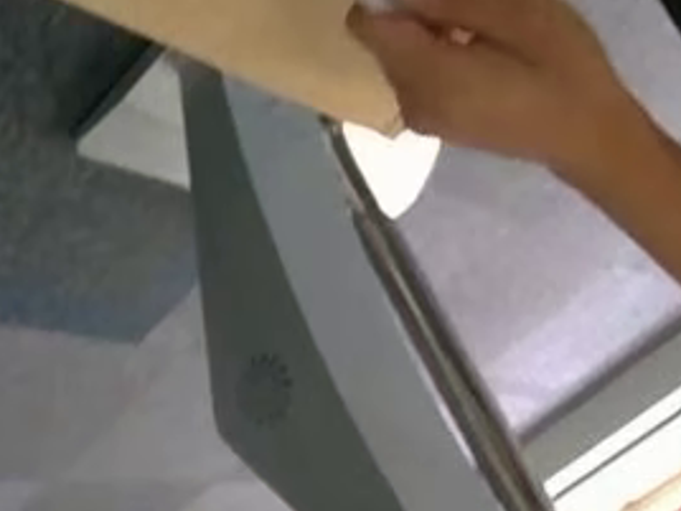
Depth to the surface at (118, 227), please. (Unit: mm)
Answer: Somewhere near 1868 mm.
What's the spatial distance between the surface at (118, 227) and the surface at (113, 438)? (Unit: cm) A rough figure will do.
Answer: Looks like 80 cm.
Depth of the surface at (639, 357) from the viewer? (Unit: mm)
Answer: Somewhere near 3517 mm.
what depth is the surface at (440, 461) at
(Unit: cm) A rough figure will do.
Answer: Its depth is about 136 cm.
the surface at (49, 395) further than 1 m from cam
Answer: yes
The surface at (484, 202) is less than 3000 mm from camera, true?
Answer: yes
